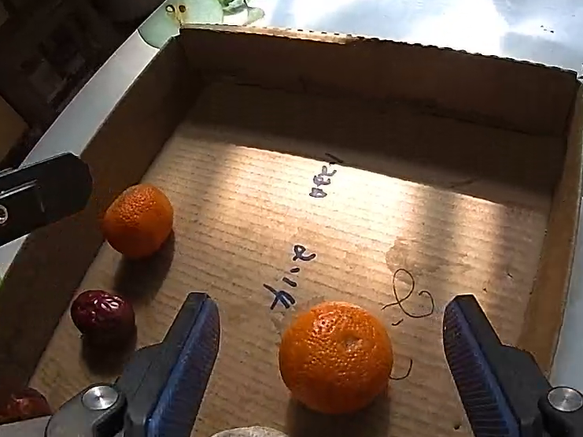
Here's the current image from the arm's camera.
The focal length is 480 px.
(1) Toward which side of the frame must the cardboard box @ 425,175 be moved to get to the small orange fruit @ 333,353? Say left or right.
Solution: left
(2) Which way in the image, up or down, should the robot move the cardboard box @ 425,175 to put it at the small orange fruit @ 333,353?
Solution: down
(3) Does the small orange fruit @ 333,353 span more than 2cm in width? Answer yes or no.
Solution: yes
